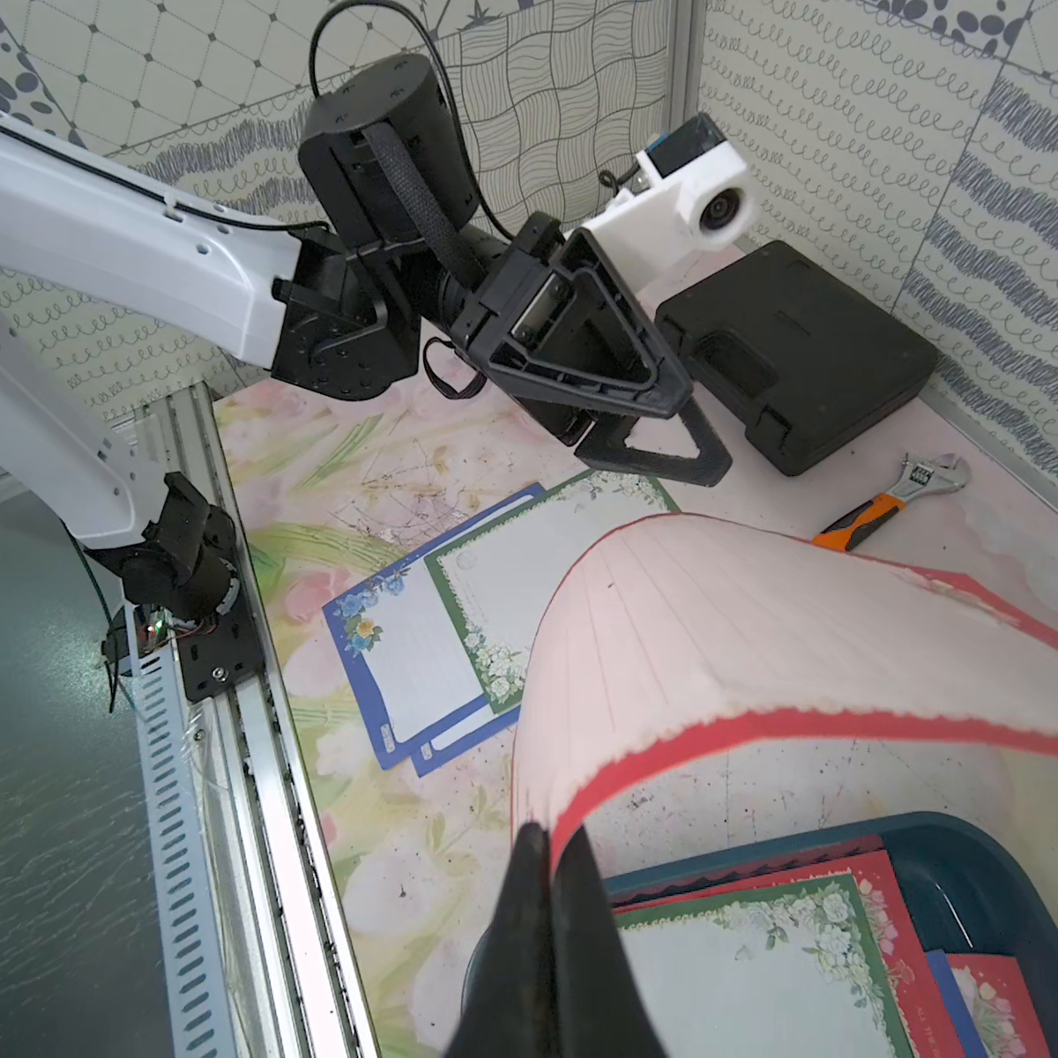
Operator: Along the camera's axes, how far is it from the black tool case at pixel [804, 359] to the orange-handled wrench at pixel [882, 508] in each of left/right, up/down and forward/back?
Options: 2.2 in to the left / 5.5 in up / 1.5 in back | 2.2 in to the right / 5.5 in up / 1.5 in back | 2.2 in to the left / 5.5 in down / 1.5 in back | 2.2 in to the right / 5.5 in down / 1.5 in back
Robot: 2.2 in to the right / 5.5 in down / 1.5 in back
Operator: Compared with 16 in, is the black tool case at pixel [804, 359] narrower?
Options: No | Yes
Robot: Yes
